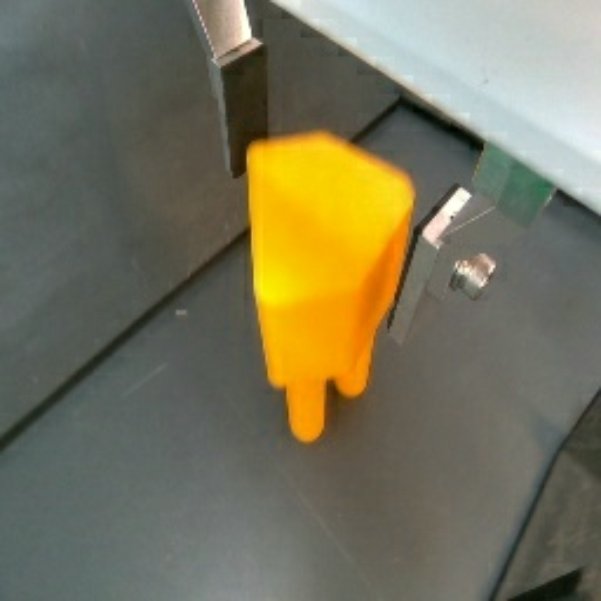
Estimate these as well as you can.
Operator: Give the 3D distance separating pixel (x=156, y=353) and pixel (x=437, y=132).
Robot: ~268 millimeters.
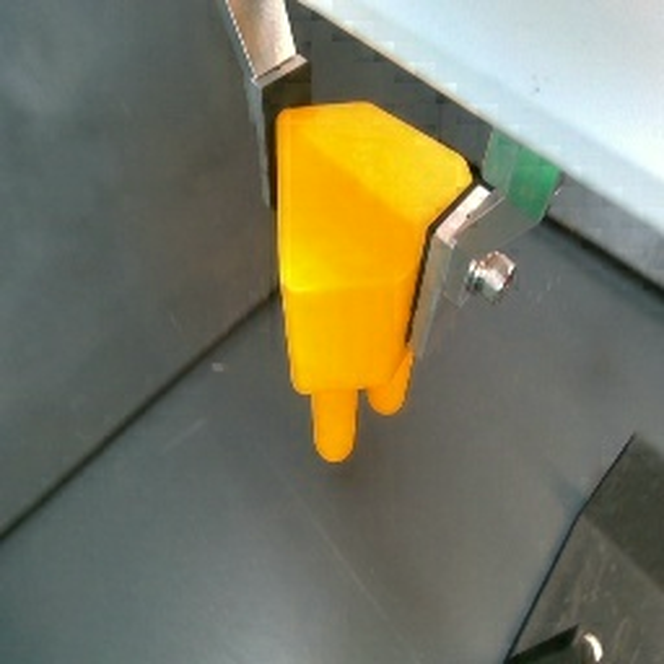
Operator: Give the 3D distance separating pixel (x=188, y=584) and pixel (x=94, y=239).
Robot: ~154 millimeters.
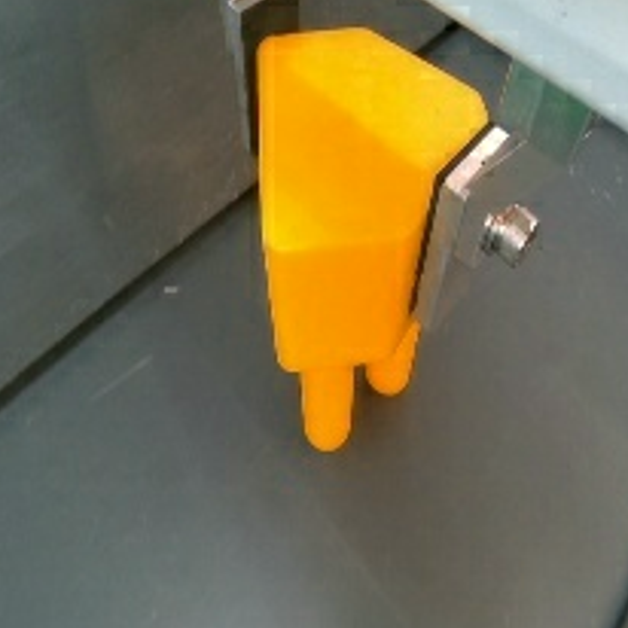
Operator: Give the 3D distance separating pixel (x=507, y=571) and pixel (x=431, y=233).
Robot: ~104 millimeters.
